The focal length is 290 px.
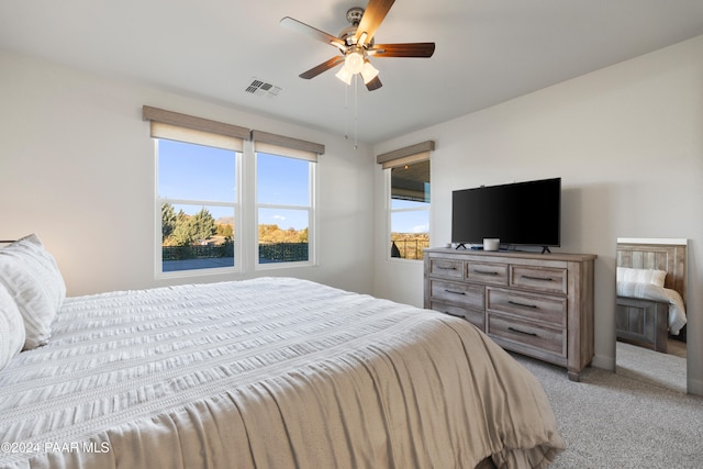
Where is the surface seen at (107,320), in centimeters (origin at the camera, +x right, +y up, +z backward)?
(-118, -41, -138)

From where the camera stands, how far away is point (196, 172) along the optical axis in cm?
325

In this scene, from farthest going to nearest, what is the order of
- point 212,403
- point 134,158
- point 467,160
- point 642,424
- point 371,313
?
point 467,160, point 134,158, point 642,424, point 371,313, point 212,403

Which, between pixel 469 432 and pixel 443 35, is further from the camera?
pixel 443 35

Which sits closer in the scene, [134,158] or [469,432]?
[469,432]

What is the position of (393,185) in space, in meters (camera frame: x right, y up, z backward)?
(0.66, 0.77, -4.47)

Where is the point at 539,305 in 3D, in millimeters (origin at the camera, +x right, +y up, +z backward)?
(1626, -616, -2473)

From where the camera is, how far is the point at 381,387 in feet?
3.03

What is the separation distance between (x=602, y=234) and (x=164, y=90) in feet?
14.4

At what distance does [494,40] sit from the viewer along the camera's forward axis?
2.11 m

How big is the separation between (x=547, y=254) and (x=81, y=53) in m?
4.25

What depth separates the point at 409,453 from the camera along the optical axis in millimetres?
910

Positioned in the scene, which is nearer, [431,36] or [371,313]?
[371,313]

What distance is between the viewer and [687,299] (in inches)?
85.1

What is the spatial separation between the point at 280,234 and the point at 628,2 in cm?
367

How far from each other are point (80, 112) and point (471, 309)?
410 centimetres

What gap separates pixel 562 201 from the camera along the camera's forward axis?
2787 millimetres

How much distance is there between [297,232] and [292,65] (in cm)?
211

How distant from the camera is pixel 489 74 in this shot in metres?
2.57

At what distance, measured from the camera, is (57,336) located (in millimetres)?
1168

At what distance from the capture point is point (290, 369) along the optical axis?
2.91 feet

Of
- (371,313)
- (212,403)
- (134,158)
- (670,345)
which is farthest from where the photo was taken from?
(134,158)

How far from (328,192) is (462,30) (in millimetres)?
2567
